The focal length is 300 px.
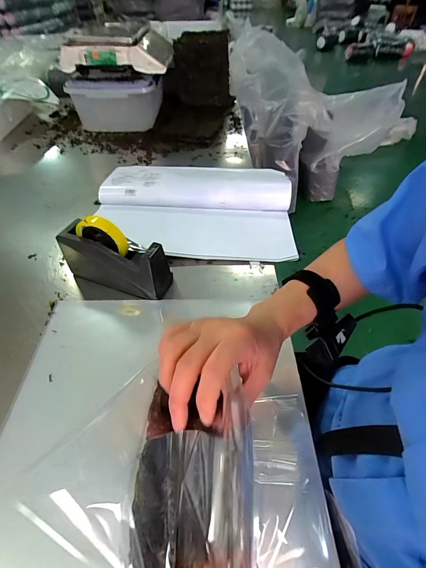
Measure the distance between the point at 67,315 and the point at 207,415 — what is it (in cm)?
38.5

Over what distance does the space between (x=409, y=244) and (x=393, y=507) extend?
0.827ft

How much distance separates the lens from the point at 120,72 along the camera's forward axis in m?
0.986

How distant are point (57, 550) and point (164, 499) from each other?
24.6 centimetres

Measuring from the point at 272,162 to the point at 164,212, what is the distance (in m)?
0.967

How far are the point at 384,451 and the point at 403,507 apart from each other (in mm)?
55

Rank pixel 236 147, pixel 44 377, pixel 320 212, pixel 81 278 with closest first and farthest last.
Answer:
pixel 44 377 < pixel 81 278 < pixel 236 147 < pixel 320 212

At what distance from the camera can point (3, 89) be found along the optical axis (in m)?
1.038

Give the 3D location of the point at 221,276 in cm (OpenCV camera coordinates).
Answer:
(1.7, -1.6, 60.0)

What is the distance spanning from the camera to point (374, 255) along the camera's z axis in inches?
13.00

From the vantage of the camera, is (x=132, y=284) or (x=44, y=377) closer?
(x=44, y=377)

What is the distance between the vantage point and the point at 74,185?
40.87 inches

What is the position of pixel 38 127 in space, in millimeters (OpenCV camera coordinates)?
(-656, -591, 1122)

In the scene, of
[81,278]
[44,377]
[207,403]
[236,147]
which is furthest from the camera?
[236,147]

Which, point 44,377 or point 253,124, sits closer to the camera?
point 44,377

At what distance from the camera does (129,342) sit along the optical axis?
516mm

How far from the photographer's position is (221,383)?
22.8 centimetres

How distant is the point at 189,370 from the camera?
24.1cm

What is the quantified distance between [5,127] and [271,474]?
144.9cm

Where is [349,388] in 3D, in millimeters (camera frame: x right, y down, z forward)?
(187, 143, 407)

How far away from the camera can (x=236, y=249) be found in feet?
2.086

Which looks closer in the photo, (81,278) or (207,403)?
(207,403)

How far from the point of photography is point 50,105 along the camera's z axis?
1.157 metres
